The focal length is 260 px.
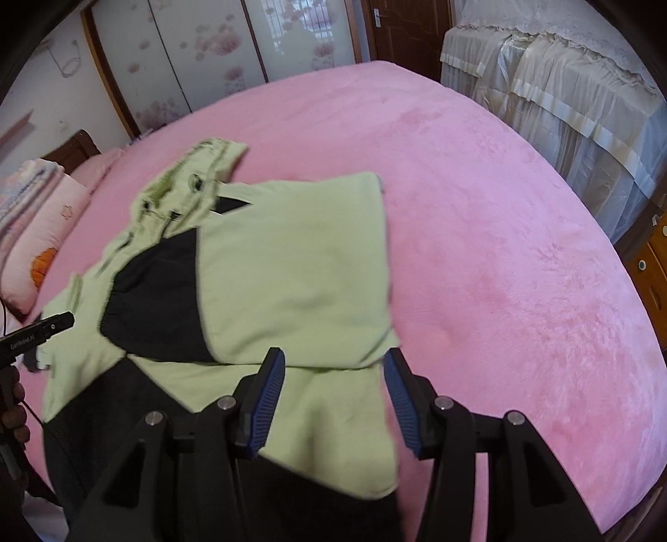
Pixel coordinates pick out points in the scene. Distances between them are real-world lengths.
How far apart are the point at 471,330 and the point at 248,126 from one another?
685 millimetres

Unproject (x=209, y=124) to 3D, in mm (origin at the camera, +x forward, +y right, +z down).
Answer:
(716, -462, -602)

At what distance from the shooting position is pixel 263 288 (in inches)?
9.02

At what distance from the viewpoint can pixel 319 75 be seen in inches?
34.00

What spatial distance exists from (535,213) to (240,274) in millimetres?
345

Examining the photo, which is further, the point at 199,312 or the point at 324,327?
the point at 199,312

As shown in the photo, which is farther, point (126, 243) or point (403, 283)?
point (126, 243)

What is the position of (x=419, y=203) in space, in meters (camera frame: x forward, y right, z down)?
(0.256, 0.093, -0.090)

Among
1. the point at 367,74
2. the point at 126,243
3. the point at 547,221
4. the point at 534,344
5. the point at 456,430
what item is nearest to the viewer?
the point at 456,430

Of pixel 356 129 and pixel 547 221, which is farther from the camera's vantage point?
pixel 356 129

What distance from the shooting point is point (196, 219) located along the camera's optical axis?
1.077 ft

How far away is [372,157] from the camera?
0.328 metres

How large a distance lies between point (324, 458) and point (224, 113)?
1.093 m

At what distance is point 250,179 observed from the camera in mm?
355

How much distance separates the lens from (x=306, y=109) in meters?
0.533

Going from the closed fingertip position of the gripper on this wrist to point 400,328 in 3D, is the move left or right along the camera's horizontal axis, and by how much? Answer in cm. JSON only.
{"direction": "right", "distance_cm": 5.0}

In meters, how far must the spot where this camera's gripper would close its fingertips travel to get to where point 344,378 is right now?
0.051

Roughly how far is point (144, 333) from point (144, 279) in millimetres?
92

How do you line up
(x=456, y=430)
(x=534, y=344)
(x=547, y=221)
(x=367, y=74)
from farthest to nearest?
(x=367, y=74) > (x=547, y=221) > (x=534, y=344) > (x=456, y=430)

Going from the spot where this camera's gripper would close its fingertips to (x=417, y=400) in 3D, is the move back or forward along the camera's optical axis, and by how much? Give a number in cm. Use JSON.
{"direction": "back", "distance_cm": 5.2}

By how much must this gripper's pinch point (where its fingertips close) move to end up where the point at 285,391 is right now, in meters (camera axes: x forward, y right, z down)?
(0.042, -0.036, 0.039)

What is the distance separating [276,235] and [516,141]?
0.448 meters

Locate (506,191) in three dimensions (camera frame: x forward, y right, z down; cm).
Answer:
(25.0, 21.7, -12.0)

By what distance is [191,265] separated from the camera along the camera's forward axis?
27.0 cm

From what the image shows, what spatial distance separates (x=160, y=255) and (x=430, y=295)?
0.334m

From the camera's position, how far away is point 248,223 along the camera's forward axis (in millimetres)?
292

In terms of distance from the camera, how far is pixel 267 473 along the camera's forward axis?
0.128 m
